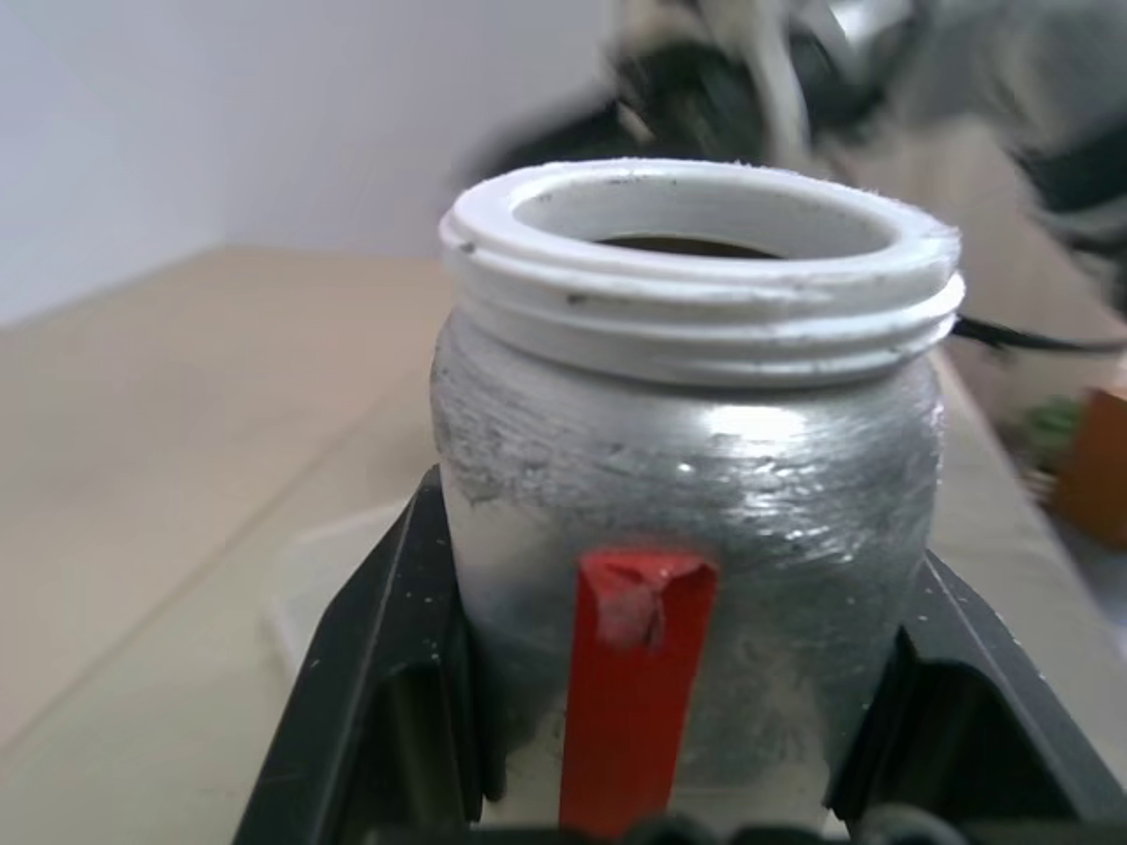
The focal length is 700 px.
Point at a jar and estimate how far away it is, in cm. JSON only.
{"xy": [733, 409], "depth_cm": 5.2}
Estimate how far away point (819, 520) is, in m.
0.053
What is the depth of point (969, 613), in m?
0.066
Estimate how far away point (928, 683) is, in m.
0.061
